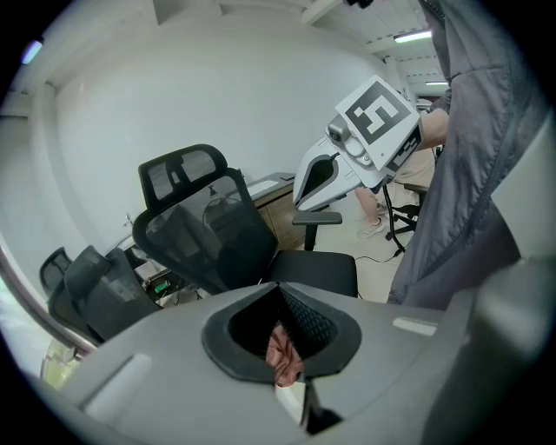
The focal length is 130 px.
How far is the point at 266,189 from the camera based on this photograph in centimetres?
94.2

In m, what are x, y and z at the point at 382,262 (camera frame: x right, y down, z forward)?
(0.891, 0.360, 0.918)

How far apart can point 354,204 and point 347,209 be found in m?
0.117

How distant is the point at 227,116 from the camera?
939 millimetres

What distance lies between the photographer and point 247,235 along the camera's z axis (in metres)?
0.597

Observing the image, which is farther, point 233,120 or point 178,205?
point 233,120

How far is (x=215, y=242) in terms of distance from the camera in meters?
0.474

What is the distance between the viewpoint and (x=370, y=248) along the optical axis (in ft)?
3.533

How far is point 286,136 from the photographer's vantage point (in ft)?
4.035

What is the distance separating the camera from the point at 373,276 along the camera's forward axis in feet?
2.814

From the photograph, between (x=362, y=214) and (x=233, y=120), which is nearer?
(x=233, y=120)

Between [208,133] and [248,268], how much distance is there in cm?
113.2

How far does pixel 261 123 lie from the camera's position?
3.560ft

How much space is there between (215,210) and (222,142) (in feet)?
2.834

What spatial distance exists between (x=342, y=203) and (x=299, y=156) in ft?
2.524

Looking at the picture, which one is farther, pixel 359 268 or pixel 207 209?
pixel 359 268

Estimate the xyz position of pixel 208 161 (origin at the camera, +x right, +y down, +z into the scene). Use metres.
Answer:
(-0.274, -0.234, 0.465)
